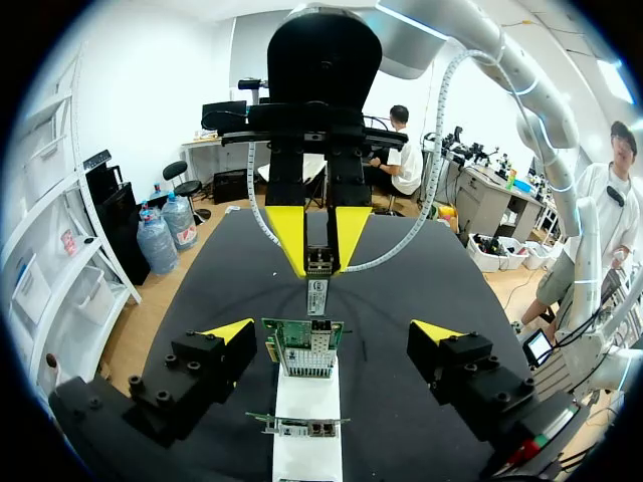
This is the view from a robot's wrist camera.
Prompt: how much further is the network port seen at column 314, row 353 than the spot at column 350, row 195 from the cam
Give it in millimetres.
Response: 42

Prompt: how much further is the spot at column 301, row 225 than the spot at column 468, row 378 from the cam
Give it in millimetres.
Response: 84

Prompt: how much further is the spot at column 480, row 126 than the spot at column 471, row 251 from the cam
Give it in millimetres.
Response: 562

